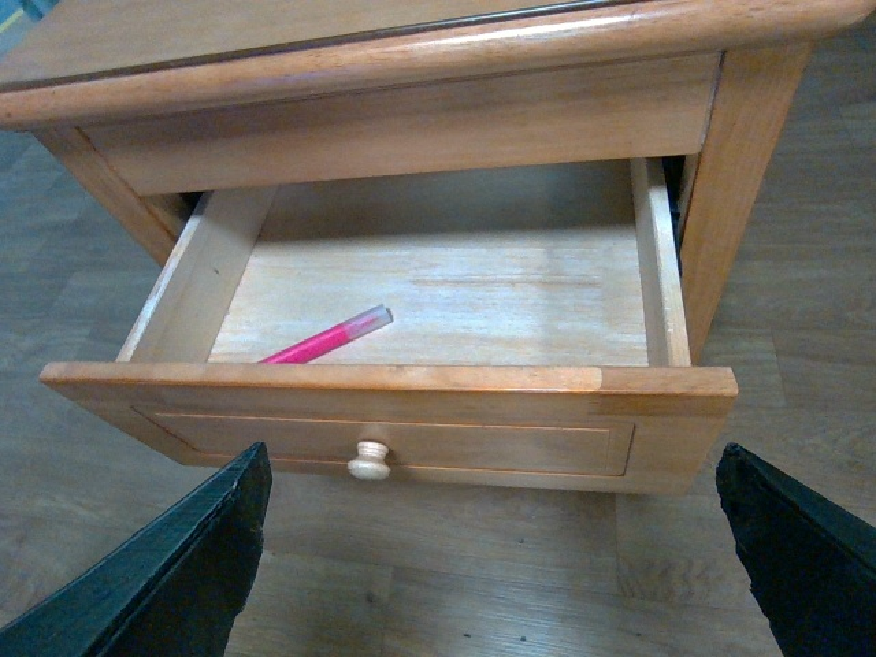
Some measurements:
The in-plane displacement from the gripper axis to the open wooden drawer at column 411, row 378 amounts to 2.1 cm to the left and 7.7 cm down.
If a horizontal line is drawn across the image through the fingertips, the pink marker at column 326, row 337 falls above it.
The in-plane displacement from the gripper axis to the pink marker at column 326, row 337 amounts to 9.4 cm to the left and 13.8 cm down.
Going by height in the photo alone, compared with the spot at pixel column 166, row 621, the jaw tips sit higher.
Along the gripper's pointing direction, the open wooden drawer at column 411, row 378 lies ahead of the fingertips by 13.8 cm.
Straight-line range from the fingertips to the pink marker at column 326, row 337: 32.5 cm.
